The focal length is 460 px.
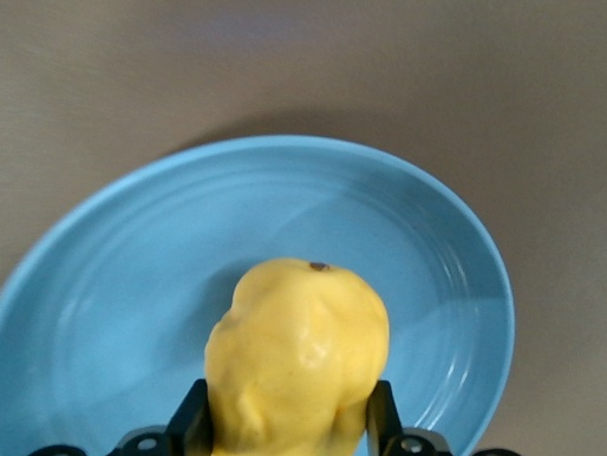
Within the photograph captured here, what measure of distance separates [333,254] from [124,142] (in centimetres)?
8.7

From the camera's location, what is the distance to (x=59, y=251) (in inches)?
6.06

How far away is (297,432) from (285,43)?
0.129 meters

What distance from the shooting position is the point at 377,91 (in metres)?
0.172

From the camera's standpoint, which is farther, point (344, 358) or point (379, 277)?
point (379, 277)

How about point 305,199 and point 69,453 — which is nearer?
point 69,453

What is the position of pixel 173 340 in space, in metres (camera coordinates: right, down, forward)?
(-0.052, 0.045, 0.182)

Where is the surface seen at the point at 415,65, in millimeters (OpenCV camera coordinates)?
(42, -61, 172)

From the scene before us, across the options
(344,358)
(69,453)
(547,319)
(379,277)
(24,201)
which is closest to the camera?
(69,453)

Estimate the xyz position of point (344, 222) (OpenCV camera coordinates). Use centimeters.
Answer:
(1.6, -0.2, 17.7)

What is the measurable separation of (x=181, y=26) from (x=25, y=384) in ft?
0.450

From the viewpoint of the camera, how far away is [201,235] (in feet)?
0.555

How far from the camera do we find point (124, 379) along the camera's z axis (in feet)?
0.599

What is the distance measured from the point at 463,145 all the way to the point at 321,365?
0.356 feet

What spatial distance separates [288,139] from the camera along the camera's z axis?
0.510ft

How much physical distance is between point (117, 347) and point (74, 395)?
25 mm

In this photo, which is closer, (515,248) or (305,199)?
(305,199)

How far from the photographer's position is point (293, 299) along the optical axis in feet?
0.467

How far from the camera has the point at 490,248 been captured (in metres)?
0.173

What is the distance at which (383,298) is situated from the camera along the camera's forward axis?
0.631 feet

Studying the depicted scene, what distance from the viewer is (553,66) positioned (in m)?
0.183

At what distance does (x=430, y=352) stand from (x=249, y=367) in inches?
3.93

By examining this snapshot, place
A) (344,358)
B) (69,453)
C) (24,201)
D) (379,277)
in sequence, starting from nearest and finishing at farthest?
(69,453) < (344,358) < (24,201) < (379,277)
